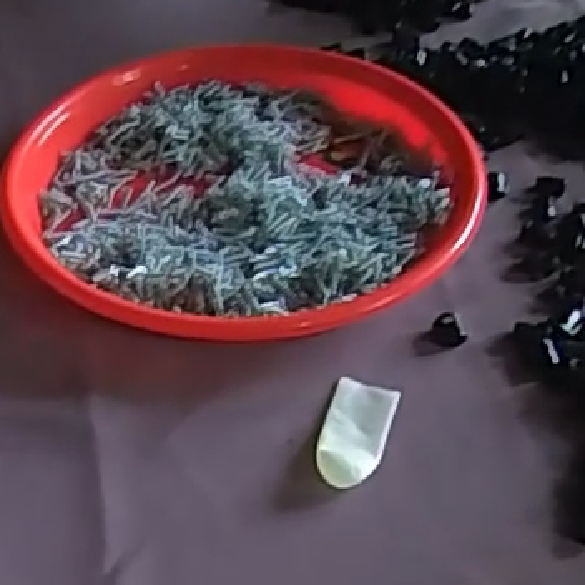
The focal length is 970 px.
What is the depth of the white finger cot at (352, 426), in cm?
39.6
